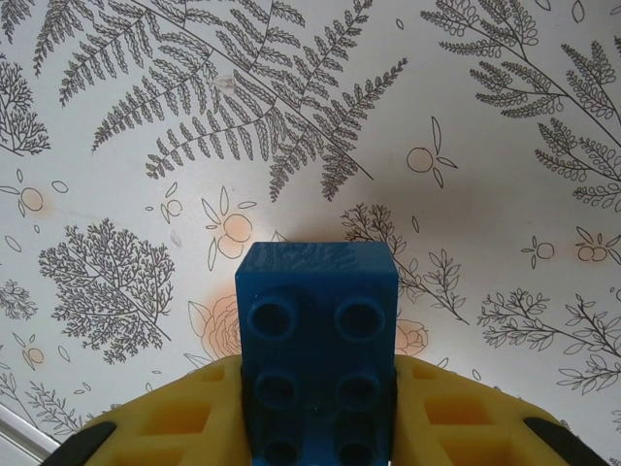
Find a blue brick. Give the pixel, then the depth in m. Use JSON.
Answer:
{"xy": [316, 301], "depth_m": 0.076}

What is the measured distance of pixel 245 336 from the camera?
0.260 ft

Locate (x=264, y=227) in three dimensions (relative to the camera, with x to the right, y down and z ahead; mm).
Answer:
(-17, -2, 135)

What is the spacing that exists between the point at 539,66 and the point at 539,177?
33mm

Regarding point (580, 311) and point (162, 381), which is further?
point (162, 381)

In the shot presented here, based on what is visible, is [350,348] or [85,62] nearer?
[350,348]

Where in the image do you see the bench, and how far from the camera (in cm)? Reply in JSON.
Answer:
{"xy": [466, 146], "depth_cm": 11.9}

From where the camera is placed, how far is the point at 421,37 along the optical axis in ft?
0.37

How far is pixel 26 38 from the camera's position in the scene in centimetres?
12.7

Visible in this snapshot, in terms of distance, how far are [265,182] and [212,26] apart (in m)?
0.05

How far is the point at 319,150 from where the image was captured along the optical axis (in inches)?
4.94

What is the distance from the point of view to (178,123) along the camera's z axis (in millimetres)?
129

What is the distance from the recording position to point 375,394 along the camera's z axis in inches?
3.03

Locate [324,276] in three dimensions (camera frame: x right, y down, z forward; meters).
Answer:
(0.002, 0.009, 0.076)

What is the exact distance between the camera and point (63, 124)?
0.13 metres

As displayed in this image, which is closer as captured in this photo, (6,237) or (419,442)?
(419,442)

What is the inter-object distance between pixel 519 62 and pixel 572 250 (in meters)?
0.06

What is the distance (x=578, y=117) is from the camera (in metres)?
0.11

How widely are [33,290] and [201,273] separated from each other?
0.08 m
